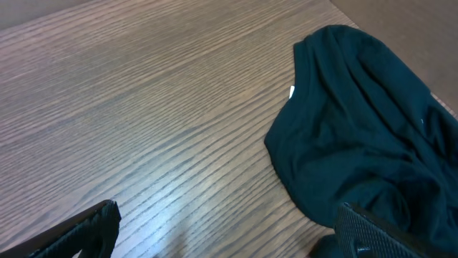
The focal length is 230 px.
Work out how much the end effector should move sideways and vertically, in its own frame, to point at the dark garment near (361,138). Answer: Right 0.159 m, then down 0.055 m
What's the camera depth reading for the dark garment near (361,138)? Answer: 0.275 m
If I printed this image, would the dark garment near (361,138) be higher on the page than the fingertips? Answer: Yes
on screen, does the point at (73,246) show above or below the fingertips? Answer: Below
